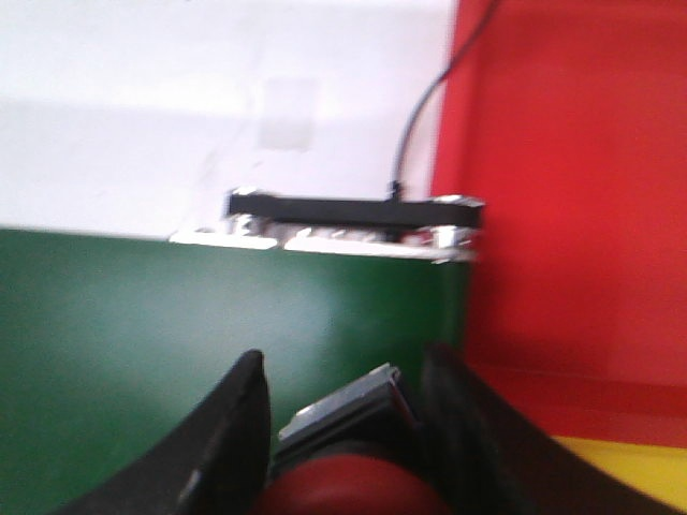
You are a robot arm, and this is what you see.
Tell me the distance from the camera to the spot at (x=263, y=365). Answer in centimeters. Roughly 10.4 centimeters
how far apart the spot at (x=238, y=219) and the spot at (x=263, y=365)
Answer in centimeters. Roughly 14.4 centimeters
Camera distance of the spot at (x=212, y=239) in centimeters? Roughly 22.1 centimeters
